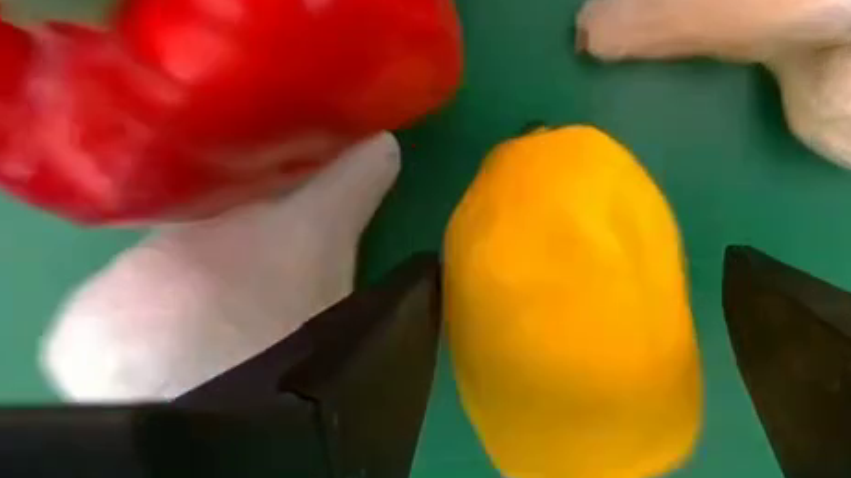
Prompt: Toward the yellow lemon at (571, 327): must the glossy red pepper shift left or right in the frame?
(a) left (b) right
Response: (b) right

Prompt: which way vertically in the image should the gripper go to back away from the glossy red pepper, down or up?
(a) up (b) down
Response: (b) down

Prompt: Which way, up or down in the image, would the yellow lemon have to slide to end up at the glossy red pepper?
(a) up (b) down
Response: (a) up

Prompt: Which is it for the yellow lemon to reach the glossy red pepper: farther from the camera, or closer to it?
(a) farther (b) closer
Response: (b) closer

